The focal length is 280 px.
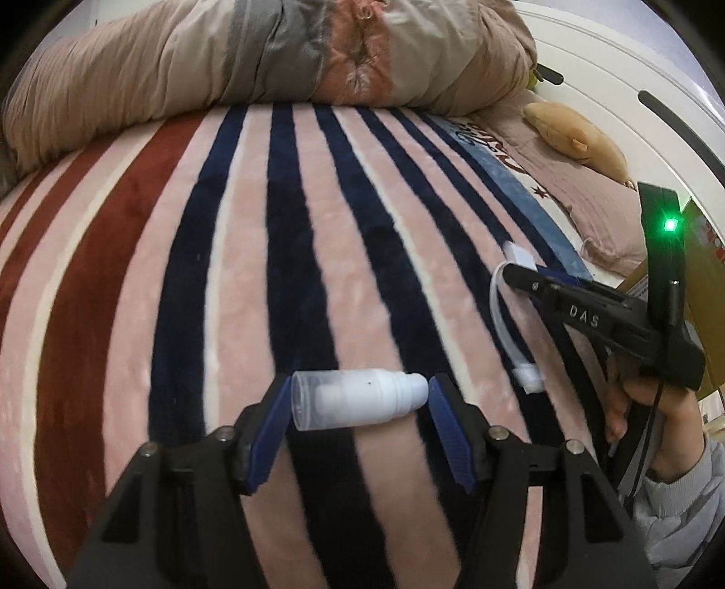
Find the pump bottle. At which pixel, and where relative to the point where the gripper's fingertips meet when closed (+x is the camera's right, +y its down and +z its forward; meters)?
(358, 399), offset (-0.001, 0.002, -0.023)

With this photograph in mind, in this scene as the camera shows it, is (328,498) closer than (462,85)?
Yes

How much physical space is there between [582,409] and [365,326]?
0.186m

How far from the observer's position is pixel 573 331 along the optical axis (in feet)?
0.661

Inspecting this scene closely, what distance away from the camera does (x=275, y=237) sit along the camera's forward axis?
182 millimetres

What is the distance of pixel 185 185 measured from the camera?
0.199m

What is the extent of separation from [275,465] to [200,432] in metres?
0.039

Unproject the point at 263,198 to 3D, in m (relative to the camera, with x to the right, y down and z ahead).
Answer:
(-0.080, -0.088, 0.205)

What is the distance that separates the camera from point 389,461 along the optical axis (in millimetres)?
119

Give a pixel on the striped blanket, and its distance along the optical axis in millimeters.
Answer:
(227, 272), 157 millimeters

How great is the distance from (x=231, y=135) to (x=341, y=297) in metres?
0.275

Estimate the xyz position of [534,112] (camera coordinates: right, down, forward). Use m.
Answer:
(0.333, -0.374, 0.356)

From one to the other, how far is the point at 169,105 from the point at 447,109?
52.0cm

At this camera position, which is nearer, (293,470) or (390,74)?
(293,470)

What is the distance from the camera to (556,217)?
1.046ft

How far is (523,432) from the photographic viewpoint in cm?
14.0

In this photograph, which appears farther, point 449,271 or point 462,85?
point 462,85

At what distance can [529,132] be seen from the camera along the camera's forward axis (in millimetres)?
404

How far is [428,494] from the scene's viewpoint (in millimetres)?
112
